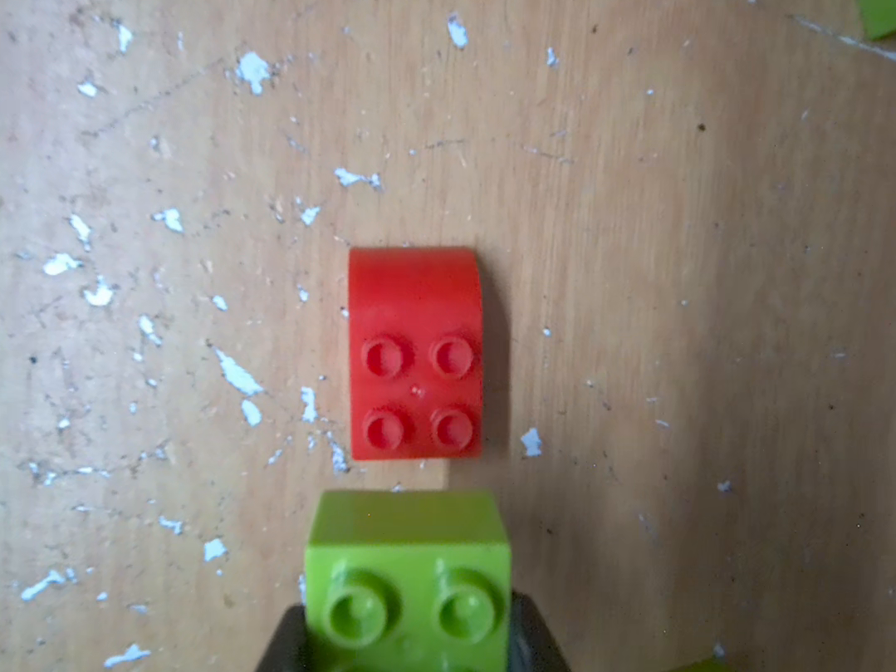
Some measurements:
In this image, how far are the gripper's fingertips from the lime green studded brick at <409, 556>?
2.1 cm in a straight line.
